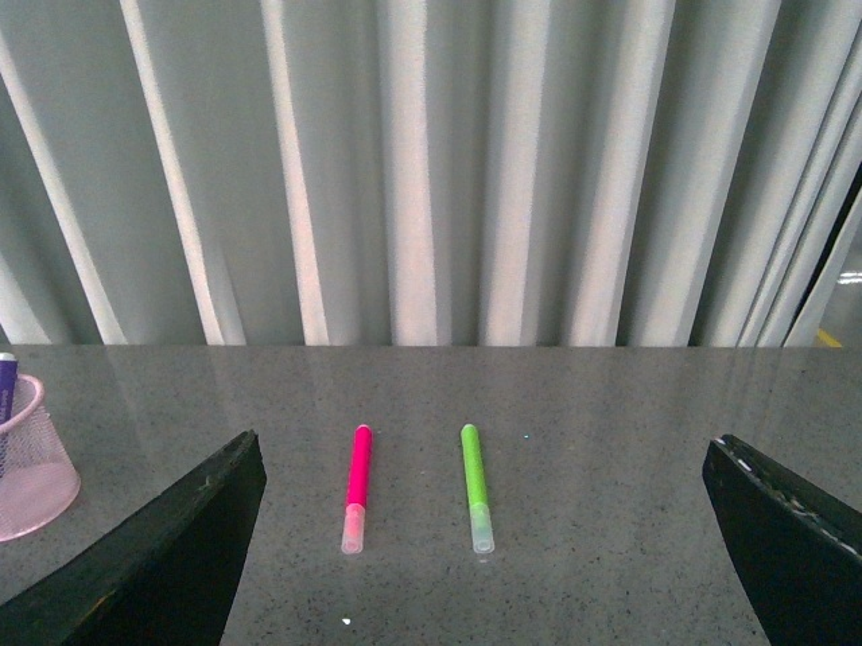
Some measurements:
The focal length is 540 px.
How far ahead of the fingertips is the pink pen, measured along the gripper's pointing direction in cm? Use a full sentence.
Counting only the direction the gripper points, the pink pen is ahead of the jaw tips by 26.8 centimetres.

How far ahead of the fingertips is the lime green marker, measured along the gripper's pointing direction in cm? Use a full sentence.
Counting only the direction the gripper points, the lime green marker is ahead of the jaw tips by 23.4 centimetres.

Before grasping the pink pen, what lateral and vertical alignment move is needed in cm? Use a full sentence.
The alignment correction needed for the pink pen in the gripper's frame is 7.1 centimetres left and 26.5 centimetres down.

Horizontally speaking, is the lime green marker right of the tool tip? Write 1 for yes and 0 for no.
1

